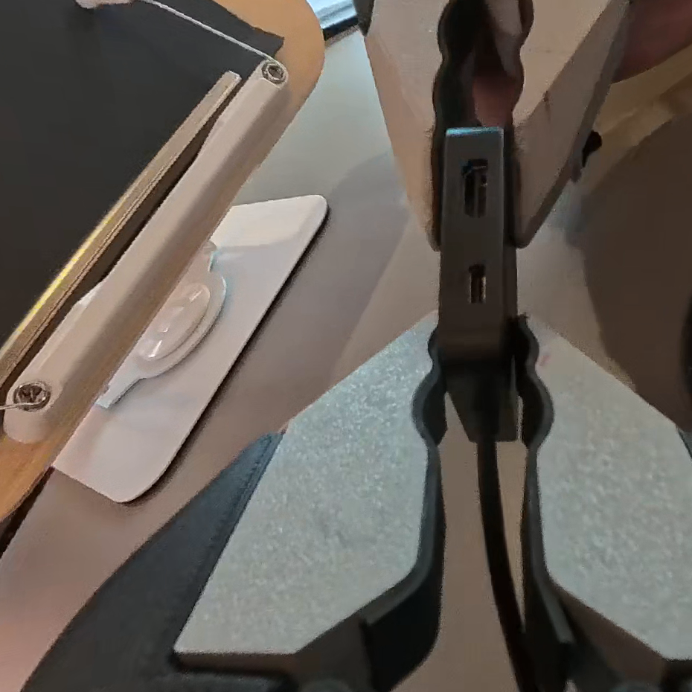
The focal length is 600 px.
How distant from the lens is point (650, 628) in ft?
0.194

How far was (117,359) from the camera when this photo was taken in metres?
0.293

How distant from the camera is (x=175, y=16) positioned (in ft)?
1.123

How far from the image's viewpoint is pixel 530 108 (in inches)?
5.22

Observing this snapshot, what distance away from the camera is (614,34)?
0.441 feet

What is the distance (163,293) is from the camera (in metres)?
0.304

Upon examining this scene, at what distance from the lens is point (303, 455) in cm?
9.4

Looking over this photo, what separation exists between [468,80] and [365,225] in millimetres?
198

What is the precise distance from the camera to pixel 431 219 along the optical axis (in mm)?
140

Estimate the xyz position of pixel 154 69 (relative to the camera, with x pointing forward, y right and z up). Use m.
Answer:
(0.331, -0.087, 0.134)

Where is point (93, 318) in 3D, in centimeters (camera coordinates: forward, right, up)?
(27.3, -9.6, 1.0)

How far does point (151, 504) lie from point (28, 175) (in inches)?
6.58

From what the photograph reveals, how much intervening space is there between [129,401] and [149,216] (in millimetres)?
164

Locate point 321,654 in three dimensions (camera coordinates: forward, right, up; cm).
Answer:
(6.5, -0.2, -3.3)

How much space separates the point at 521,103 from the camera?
5.28 inches
